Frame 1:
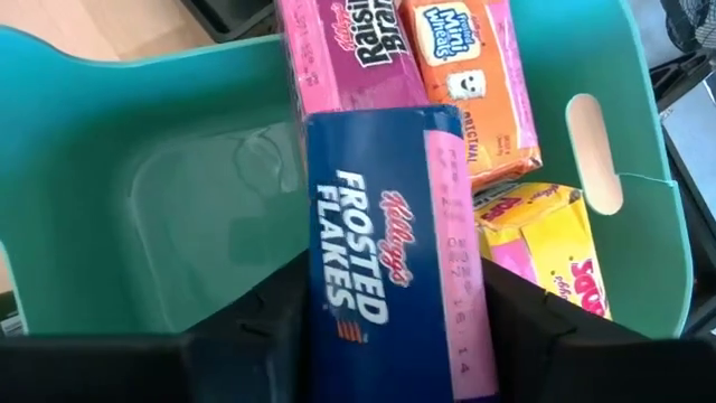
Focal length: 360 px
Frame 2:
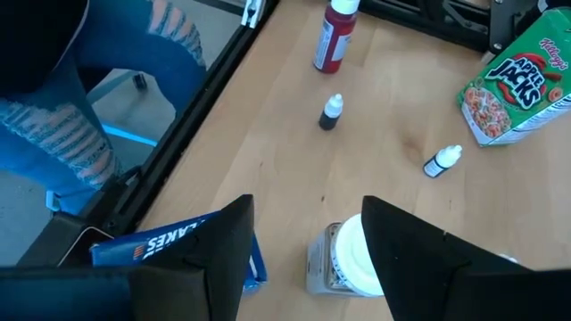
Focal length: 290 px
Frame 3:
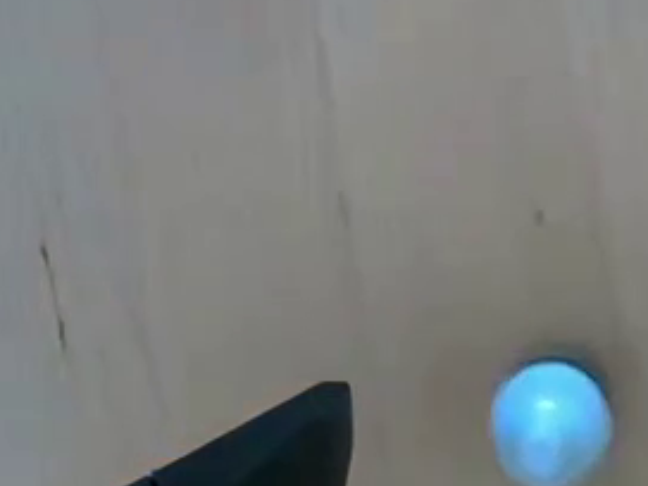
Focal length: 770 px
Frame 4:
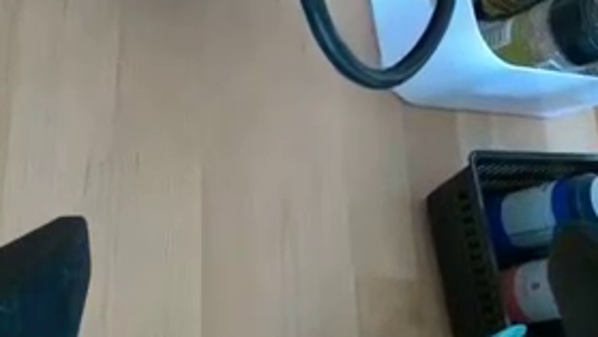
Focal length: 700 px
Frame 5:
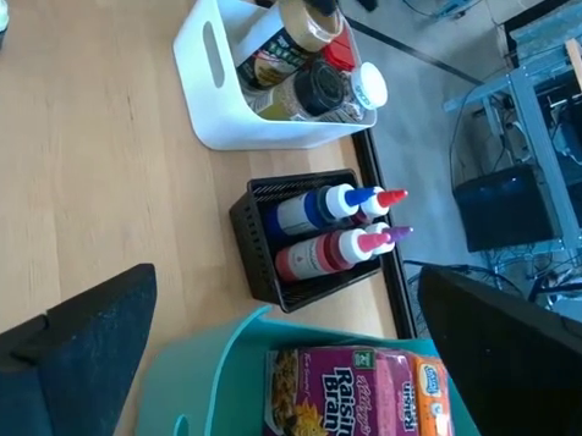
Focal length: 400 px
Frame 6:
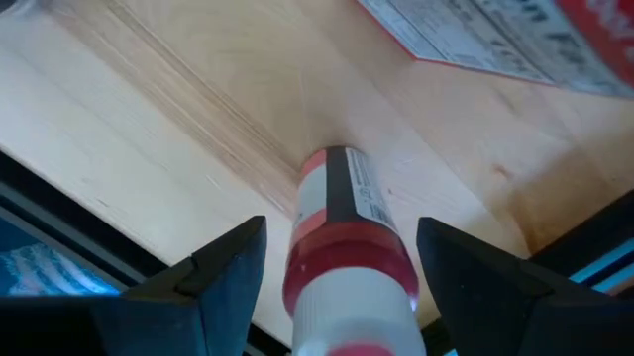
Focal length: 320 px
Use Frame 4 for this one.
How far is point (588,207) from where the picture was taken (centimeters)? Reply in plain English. Somewhere near 38.8 cm.
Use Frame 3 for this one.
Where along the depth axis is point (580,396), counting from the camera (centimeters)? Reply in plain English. Roughly 10.6 cm from the viewpoint.
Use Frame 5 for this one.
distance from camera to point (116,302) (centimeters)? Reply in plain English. Depth: 7.9 cm.
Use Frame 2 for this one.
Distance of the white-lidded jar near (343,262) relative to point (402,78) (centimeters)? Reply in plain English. I get 29.2 cm.
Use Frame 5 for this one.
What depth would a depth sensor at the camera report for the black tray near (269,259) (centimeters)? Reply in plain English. About 32.6 cm.
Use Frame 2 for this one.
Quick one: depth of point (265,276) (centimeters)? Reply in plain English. It's about 13.7 cm away.
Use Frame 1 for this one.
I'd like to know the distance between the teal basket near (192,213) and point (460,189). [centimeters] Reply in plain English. Best guess: 20.1 cm.
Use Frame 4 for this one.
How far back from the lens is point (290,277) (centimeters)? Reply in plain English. Roughly 36.2 cm from the viewpoint.
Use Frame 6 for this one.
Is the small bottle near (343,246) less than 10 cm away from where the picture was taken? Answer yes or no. Yes
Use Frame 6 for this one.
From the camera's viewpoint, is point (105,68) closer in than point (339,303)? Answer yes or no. No
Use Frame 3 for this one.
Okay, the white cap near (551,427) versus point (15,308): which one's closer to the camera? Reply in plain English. It's the white cap near (551,427).
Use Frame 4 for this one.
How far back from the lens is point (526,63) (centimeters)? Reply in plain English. I'd say 41.3 cm.
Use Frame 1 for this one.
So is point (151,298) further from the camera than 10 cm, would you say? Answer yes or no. Yes
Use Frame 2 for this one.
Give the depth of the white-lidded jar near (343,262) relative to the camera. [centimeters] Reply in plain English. Approximately 15.6 cm.
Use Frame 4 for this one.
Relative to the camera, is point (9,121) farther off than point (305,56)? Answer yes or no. No
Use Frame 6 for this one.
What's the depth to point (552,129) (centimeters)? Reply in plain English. The depth is 13.9 cm.
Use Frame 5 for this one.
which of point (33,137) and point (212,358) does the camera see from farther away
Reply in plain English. I'd go with point (33,137).
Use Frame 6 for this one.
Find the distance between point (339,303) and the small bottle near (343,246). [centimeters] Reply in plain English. That's roughly 1.5 cm.
